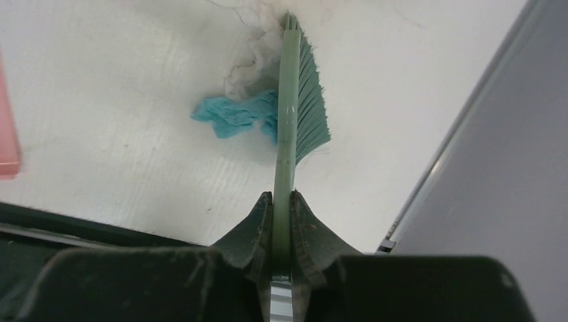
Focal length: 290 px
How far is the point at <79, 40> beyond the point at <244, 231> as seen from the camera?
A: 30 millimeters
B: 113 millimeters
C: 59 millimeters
B
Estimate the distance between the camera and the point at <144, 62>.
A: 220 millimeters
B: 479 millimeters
A
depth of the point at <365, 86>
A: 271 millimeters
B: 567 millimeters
A
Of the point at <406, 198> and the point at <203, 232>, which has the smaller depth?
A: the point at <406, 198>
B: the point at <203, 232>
B
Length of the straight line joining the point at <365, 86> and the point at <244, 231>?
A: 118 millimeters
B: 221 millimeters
B
